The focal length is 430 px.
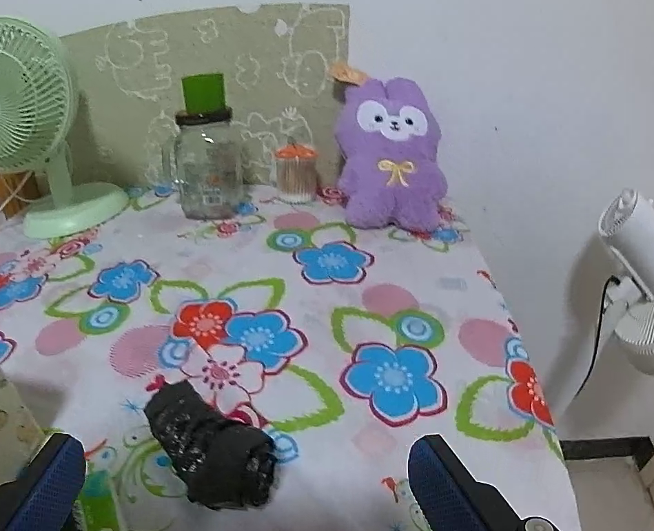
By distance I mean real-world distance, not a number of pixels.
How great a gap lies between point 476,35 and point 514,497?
580 mm

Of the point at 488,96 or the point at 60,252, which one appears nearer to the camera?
the point at 60,252

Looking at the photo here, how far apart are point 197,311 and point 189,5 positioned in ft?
1.515

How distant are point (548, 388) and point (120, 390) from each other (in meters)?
0.907

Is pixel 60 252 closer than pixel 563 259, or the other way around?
pixel 60 252

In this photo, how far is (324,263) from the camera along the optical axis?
44.5 cm

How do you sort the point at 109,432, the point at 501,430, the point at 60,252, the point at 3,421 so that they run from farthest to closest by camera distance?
the point at 60,252
the point at 501,430
the point at 109,432
the point at 3,421

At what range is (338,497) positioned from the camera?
0.714 ft

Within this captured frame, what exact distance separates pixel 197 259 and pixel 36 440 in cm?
26.3

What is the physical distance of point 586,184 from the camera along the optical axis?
0.630 meters

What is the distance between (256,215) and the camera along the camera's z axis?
545 mm

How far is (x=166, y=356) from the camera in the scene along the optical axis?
0.310 meters

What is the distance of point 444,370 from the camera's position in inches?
12.42

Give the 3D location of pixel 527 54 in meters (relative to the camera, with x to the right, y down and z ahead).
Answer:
(0.317, -0.325, 0.539)

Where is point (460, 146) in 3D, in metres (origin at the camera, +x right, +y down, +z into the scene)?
(0.211, -0.186, 0.620)

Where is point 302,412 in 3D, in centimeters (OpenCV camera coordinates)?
(-1.4, 9.8, 27.2)

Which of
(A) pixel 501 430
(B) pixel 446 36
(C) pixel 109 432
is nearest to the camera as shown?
(C) pixel 109 432

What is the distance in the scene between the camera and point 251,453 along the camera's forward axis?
0.631 feet

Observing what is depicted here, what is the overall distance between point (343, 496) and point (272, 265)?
26.5 cm

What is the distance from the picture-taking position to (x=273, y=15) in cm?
53.1

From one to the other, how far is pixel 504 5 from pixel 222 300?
1.885 ft

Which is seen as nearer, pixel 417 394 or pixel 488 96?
pixel 417 394

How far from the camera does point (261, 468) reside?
0.636ft
